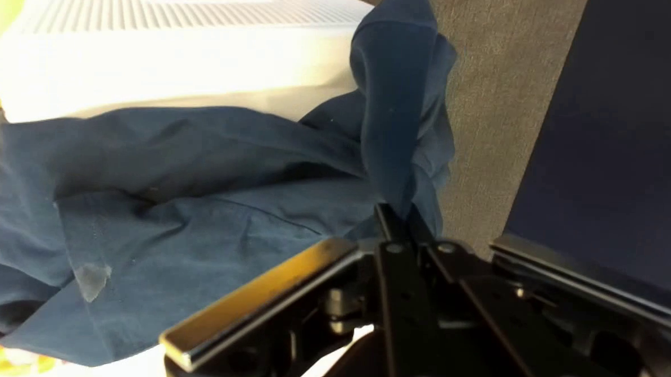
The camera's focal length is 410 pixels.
[INFO] the spot at pixel (513, 209) to the spot at pixel (400, 167) dist (inches): 78.1
[INFO] sensor-to-spot at pixel (9, 270) distance (inches): 12.0
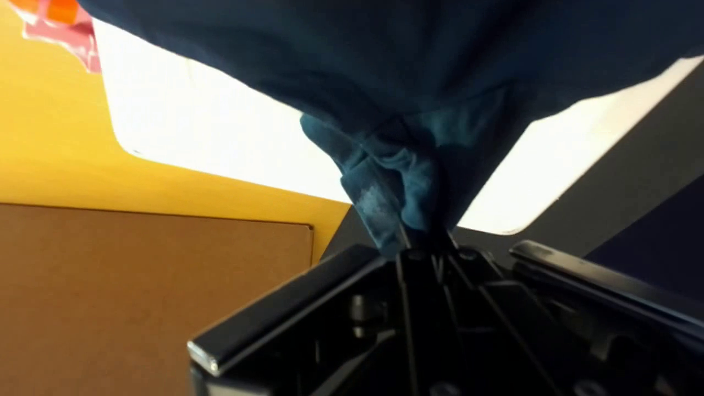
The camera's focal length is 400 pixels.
[INFO] the spot at pixel (321, 215) to the spot at pixel (87, 76) dist (inches): 11.3
[INFO] sensor-to-spot at pixel (321, 215) distance (inches): 20.4
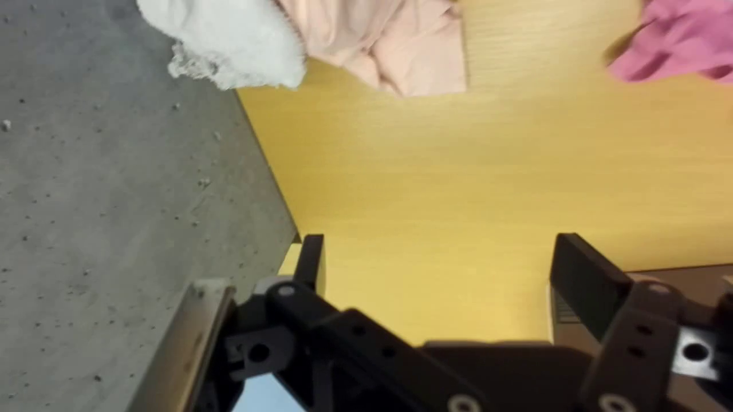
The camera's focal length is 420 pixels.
[INFO] the spot at pixel (322, 33) to the spot at pixel (708, 82) dist (inches): 15.5
[INFO] sensor-to-spot at pixel (142, 339) distance (inches): 17.4
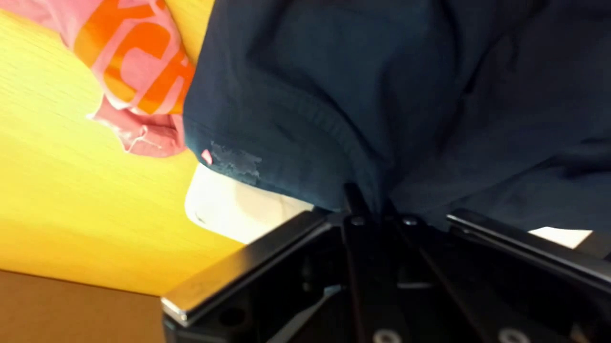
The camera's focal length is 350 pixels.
[INFO] the spot at pixel (123, 63) to the spot at pixel (23, 109) dist (inches): 6.6
[INFO] sensor-to-spot at pixel (123, 63) distance (inches): 11.2
